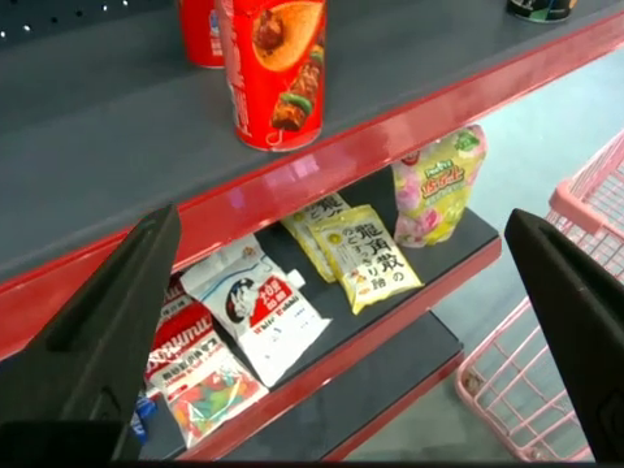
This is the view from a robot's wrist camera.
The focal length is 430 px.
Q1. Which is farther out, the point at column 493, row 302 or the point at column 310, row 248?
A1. I'd go with the point at column 493, row 302.

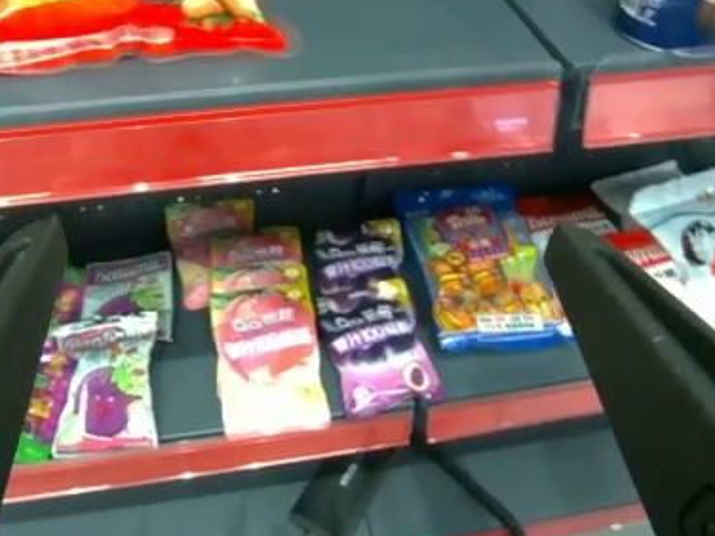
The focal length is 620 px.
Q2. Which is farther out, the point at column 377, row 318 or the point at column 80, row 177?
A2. I'd go with the point at column 377, row 318.

